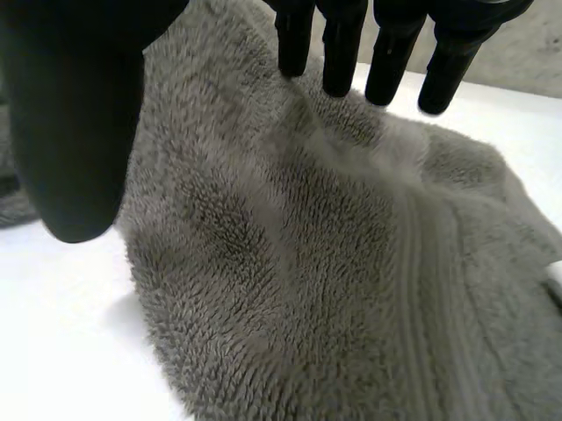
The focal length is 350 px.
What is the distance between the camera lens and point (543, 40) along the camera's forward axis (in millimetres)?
520

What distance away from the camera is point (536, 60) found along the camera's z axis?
0.534m

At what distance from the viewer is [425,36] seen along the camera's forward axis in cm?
60.9

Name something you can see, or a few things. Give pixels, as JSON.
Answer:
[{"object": "flat woven band", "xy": [430, 290]}]

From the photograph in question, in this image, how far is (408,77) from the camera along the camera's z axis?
0.576m

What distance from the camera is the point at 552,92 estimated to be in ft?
1.759

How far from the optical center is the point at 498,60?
0.561m

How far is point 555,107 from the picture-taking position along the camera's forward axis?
1.549ft

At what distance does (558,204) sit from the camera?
23.8 cm
